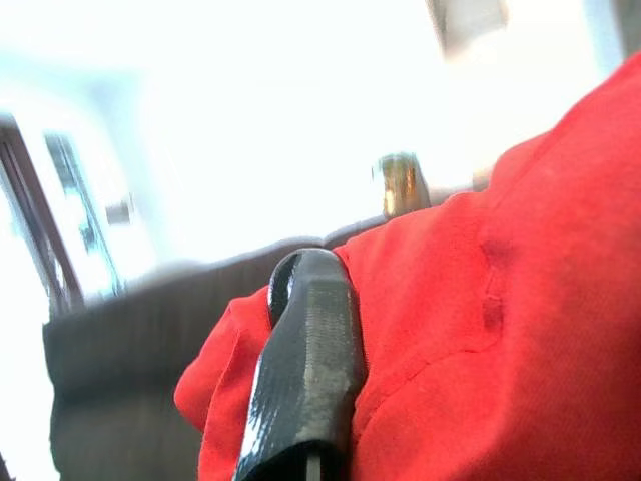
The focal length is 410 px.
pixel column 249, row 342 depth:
9 cm
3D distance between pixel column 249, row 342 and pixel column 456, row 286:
4 cm
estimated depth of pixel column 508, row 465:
6 cm
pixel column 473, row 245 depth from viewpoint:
7 cm
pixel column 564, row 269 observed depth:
6 cm
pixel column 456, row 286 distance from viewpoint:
7 cm
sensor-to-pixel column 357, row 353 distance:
7 cm
